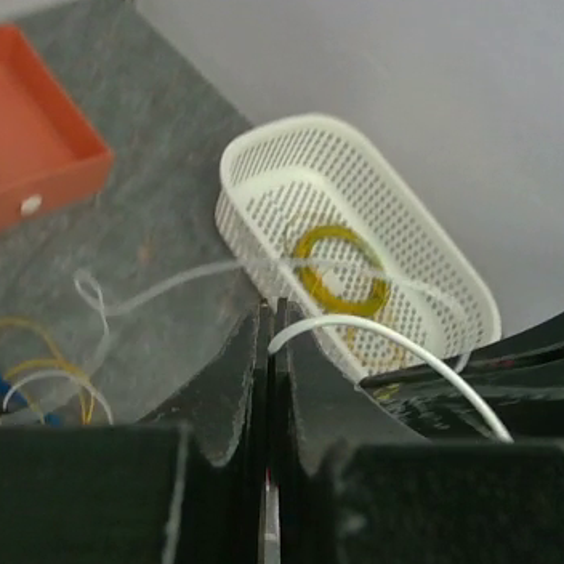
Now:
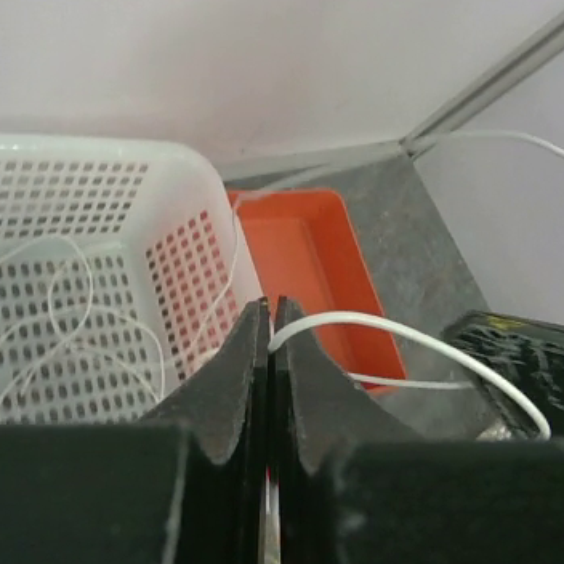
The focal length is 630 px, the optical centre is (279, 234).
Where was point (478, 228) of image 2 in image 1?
[201, 35]
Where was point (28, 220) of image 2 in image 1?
out of view
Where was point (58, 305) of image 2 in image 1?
out of view
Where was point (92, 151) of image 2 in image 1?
out of view
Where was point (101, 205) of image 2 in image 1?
out of view
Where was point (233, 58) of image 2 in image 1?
out of view
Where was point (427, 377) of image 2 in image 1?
[164, 163]
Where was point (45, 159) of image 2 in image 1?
out of view
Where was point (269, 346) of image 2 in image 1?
on the gripper
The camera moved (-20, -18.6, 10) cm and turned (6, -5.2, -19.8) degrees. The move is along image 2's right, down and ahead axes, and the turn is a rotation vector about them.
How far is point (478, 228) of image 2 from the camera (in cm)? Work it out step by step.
Same point in image 1: (201, 35)
Lens distortion: small
Corrected for the turn = (201, 35) rotated by (-6, 5.2, 19.8) degrees = (317, 100)
Shift in x = 317 − 478 = -161 px
Pixels from centre = 317 − 279 = 38 px
Depth = (focal length × move right − pixels from centre × move ahead) / shift = (630 × (-20) − 38 × 10) / (-161) = (-12600 − 380) / (-161) = -12980 / (-161) = 80.6 cm
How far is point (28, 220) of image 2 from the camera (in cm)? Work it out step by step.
Same point in image 1: out of view, so can't triangulate
Estimated depth ≈ 45.2 cm
